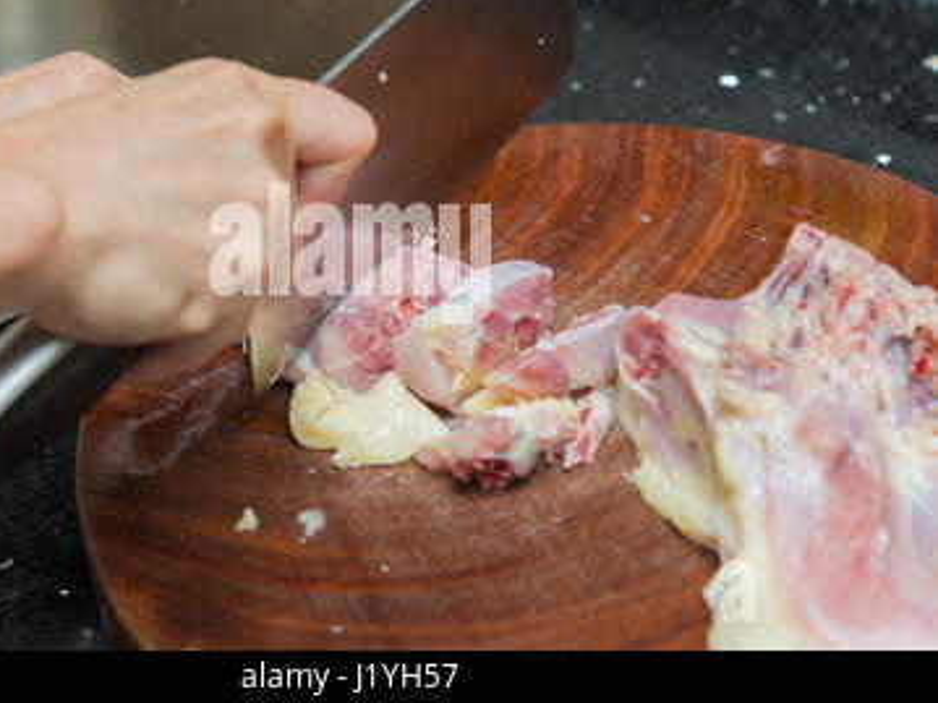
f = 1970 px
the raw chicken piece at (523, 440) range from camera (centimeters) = 58
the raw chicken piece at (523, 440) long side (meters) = 0.06
